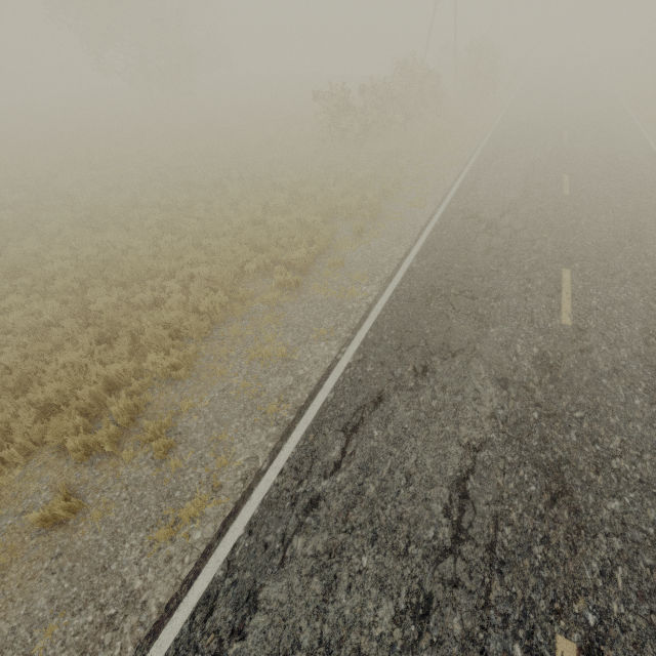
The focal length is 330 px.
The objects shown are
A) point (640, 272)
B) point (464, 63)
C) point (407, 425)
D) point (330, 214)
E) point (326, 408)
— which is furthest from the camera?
point (464, 63)

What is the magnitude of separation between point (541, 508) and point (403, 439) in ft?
6.09

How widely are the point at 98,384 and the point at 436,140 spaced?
64.4 feet

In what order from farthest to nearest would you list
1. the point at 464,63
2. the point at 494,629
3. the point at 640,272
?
the point at 464,63, the point at 640,272, the point at 494,629

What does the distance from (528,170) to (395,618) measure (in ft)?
50.8

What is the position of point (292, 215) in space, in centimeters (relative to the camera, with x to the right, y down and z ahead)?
(-122, -386, 1129)

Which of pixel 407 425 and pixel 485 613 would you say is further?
pixel 407 425

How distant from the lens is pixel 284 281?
834 cm

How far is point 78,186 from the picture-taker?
48.1 feet

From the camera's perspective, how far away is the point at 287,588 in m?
3.71

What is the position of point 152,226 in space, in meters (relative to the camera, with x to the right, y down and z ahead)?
(-6.00, -3.48, 11.20)

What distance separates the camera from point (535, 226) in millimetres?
9727

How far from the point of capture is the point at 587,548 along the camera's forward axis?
3.80 meters

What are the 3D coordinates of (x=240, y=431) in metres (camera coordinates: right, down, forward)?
(-1.46, 1.71, 5.45)

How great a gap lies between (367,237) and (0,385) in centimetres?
939

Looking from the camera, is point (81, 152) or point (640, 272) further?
point (81, 152)

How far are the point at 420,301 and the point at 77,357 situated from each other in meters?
7.19

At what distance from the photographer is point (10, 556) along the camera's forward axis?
4258mm

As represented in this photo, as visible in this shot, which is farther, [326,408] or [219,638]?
[326,408]

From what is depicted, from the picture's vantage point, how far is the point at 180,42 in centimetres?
2645

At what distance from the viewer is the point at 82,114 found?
2798 cm

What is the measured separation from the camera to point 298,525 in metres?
4.19
